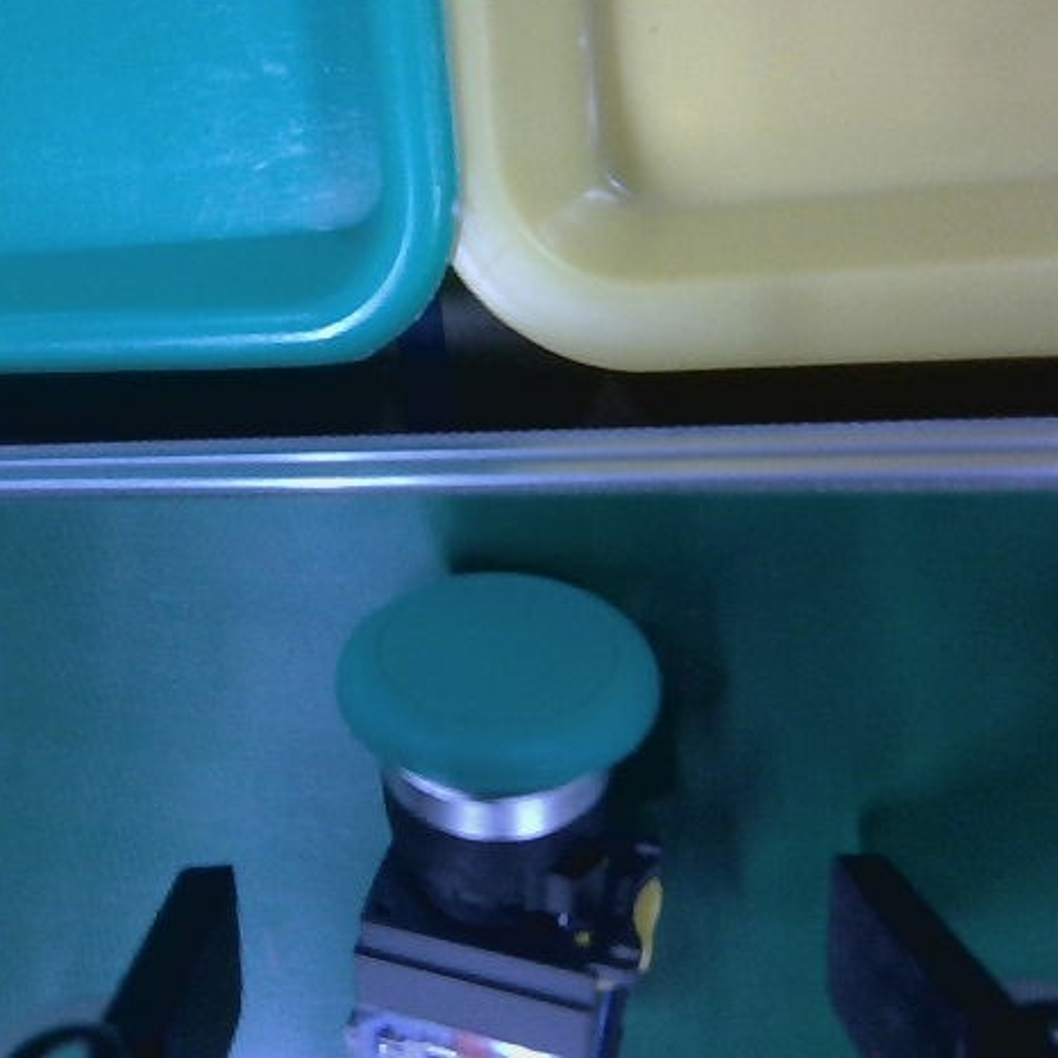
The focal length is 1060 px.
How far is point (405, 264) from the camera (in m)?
0.17
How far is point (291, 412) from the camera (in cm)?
21.5
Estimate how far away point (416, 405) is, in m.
0.21
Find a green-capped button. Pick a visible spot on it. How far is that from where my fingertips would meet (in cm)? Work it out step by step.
Where the fingertips would meet: pixel (527, 893), depth ≈ 16.0 cm
Green-capped button: pixel (498, 684), depth ≈ 13.3 cm
Forward = object depth - fingertip depth = 13.3 - 16.0 = -2.7 cm
Right of the fingertips ≈ -0.6 cm
Down from the fingertips ≈ -3.6 cm
Distance = √(forward² + right² + down²) = √((-2.7)² + (-0.6)² + (-3.6)²) = 4.5 cm
